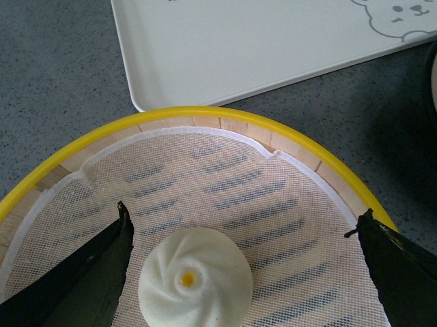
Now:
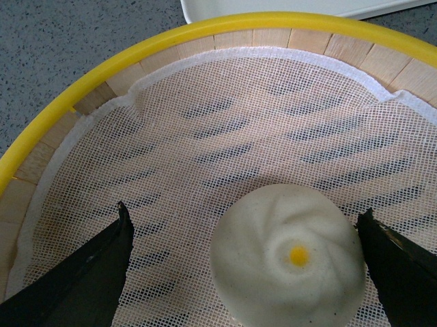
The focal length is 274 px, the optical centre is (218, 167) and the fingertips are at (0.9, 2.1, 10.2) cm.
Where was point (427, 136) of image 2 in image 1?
[302, 181]
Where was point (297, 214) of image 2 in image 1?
[192, 249]
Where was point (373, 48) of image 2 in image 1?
[248, 125]
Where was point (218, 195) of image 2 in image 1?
[152, 240]
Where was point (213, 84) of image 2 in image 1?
[147, 155]
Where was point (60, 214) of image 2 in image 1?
[28, 268]
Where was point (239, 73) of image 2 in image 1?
[166, 145]
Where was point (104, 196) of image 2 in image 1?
[65, 249]
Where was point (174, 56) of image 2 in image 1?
[111, 140]
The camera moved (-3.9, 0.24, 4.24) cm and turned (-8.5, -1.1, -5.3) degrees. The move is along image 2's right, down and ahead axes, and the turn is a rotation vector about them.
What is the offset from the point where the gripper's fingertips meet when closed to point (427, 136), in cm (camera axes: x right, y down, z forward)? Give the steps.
In image 1: (302, 181)
Lens distortion: small
Corrected for the turn = (302, 181) rotated by (8.5, 1.1, 5.3) degrees = (308, 148)
Parallax in x = 308 - 427 = -119 px
Pixels from centre = 308 - 218 = 90 px
Depth = (focal length * move right - pixels from centre * move ahead) / parallax = (274 * (-3.9) - 90 * 4.24) / (-119) = (-1068.6 - 381.6) / (-119) = -1450.2 / (-119) = 12.2 cm
Right of the camera = (x - centre x) * depth / focal length = (427 - 218) * 12.2 / 274 = 9.3 cm
Down from the camera = (y - centre y) * depth / focal length = (136 - 167) * 12.2 / 274 = -1.4 cm
From the fingertips = (right, down, depth) - fingertips = (9.3, -1.4, 12.2) - (0.9, 2.1, 10.2) = (8.4, -3.5, 2.0) cm
Between the fingers? no
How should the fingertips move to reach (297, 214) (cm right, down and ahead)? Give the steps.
In image 1: (192, 249)
Lens distortion: small
Corrected for the turn = (192, 249) rotated by (8.5, 1.1, 5.3) degrees = (193, 204)
Parallax in x = 193 - 297 = -104 px
Pixels from centre = 193 - 218 = -25 px
Depth = (focal length * move right - pixels from centre * move ahead) / parallax = (274 * (-3.9) - (-25) * 4.24) / (-104) = (-1068.6 - (-106)) / (-104) = -962.6 / (-104) = 9.3 cm
Right of the camera = (x - centre x) * depth / focal length = (297 - 218) * 9.3 / 274 = 2.7 cm
Down from the camera = (y - centre y) * depth / focal length = (214 - 167) * 9.3 / 274 = 1.6 cm
From the fingertips = (right, down, depth) - fingertips = (2.7, 1.6, 9.3) - (0.9, 2.1, 10.2) = (1.8, -0.5, -0.9) cm
Between the fingers? yes
